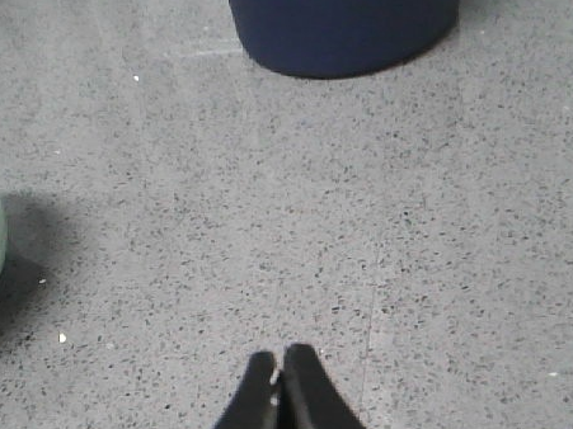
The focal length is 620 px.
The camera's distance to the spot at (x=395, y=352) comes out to 26.3 centimeters.
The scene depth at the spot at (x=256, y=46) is 42.5 centimeters.
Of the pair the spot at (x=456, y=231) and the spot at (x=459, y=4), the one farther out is the spot at (x=459, y=4).
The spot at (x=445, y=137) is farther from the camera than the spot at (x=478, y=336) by 9.2 centimeters.
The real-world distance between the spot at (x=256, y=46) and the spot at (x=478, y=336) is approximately 25.3 centimeters.
